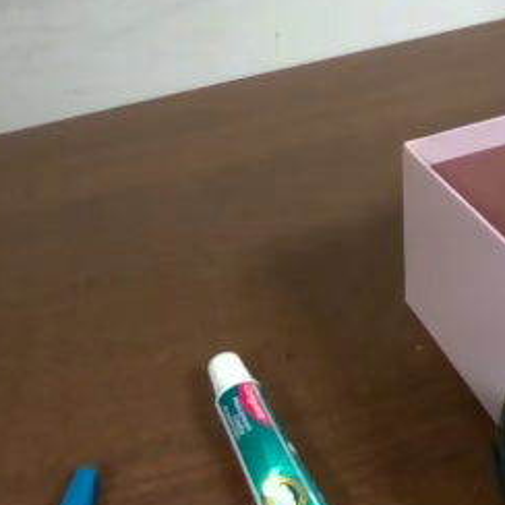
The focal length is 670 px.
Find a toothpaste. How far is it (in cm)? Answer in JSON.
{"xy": [261, 450], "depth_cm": 26.0}
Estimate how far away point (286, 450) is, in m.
0.259
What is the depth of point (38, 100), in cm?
60.8
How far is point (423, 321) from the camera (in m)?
0.325
